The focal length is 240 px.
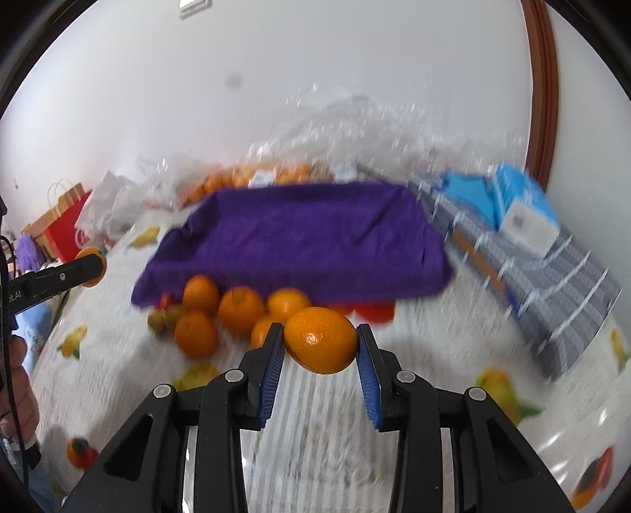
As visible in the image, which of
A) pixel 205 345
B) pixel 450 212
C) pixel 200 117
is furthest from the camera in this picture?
pixel 200 117

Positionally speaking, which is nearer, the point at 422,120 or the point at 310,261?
the point at 310,261

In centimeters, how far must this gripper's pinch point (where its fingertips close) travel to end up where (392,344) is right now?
9.2

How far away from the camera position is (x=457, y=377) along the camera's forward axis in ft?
0.52

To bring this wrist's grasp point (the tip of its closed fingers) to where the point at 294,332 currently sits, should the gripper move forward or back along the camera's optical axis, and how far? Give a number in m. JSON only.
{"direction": "back", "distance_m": 0.024}

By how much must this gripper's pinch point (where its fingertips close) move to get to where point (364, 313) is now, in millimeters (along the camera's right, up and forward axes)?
(41, -5, 92)

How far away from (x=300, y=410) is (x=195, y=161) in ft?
1.54

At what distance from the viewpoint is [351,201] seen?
0.36m

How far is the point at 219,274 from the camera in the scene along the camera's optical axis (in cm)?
23.0

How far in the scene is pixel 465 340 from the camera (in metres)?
0.18

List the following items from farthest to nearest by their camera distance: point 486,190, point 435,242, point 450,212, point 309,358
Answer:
point 486,190
point 450,212
point 435,242
point 309,358

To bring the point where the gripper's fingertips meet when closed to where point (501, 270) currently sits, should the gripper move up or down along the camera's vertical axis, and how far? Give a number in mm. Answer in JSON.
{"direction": "up", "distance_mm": 35}

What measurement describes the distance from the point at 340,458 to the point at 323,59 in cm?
59.9

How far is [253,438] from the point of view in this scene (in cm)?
13.9

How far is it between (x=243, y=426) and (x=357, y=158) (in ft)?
1.46

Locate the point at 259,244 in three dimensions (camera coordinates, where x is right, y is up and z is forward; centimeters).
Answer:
(-7.8, 3.1, 30.8)

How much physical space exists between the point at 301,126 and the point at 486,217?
390mm

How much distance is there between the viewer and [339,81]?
1.275 ft

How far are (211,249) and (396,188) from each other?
28.3 cm

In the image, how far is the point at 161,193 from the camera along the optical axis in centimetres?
38.0

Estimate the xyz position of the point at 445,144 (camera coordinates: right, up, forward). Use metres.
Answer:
(0.256, 0.254, 0.400)

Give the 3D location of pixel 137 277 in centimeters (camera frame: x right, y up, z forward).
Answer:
(-27.8, -1.2, 29.4)

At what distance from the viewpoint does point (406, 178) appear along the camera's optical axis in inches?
15.21

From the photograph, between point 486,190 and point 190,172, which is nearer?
point 486,190

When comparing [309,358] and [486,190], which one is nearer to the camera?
[309,358]

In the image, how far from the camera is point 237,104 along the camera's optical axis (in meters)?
0.43

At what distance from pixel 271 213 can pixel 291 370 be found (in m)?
0.26
